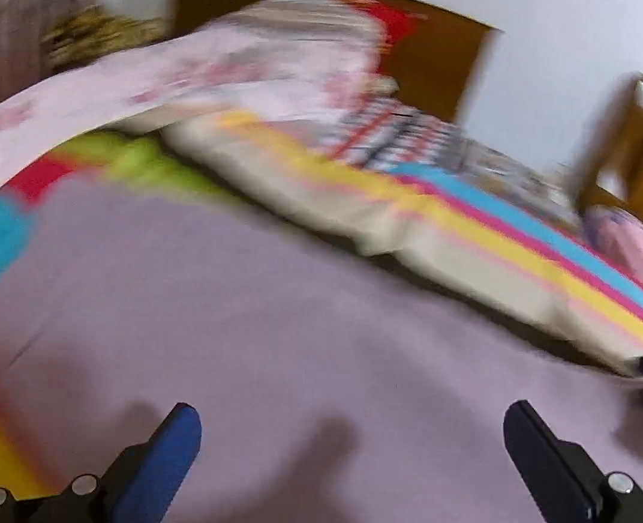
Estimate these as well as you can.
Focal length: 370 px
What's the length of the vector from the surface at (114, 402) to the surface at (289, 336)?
8.9 centimeters

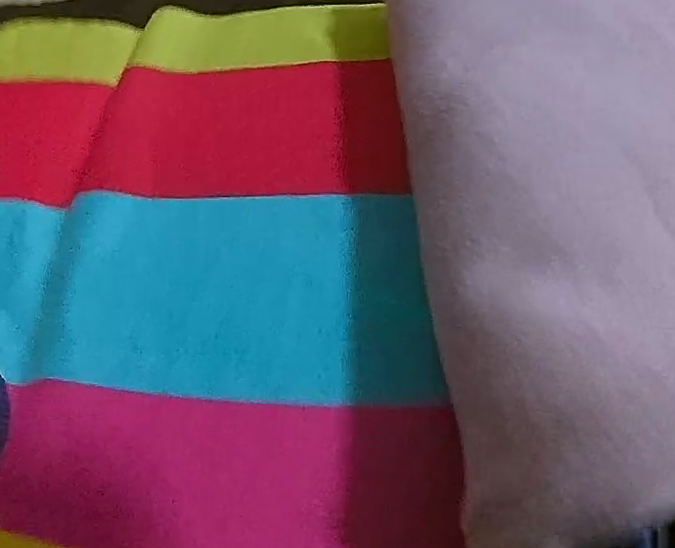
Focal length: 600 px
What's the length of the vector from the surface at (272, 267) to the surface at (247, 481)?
5.9 centimeters

